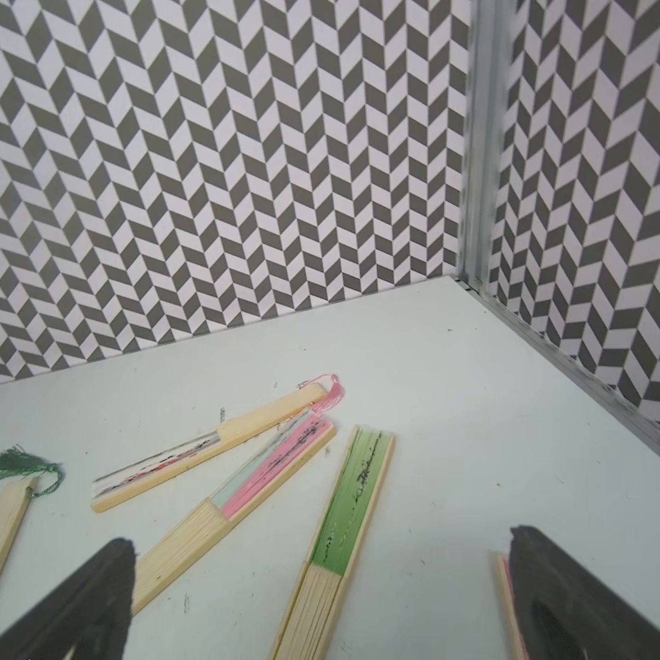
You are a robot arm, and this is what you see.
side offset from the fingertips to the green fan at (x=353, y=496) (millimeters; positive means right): 50
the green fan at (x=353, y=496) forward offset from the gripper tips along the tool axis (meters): 0.120
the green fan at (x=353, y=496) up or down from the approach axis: down
